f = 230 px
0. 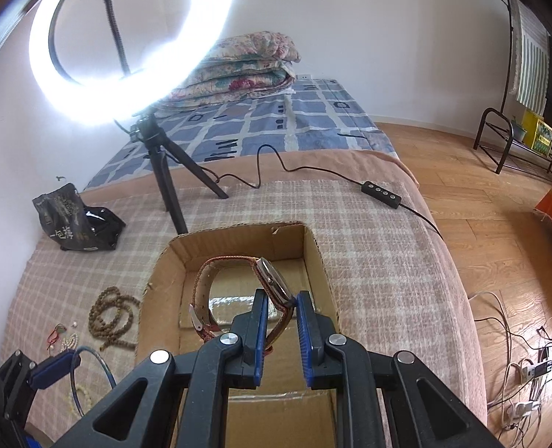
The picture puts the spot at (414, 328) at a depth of 193 mm.
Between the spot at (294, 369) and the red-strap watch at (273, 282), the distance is 132 mm.
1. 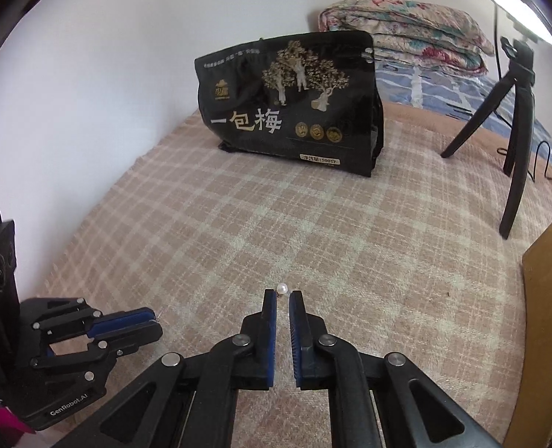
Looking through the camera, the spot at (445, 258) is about 146 mm away.
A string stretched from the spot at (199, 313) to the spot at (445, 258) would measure 208 mm.
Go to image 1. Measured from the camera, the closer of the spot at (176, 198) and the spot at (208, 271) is the spot at (208, 271).
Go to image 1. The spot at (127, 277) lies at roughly 207 mm from the camera.
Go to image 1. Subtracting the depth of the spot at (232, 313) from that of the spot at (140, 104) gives 196 mm.
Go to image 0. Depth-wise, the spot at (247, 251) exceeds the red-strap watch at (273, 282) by 150 mm.
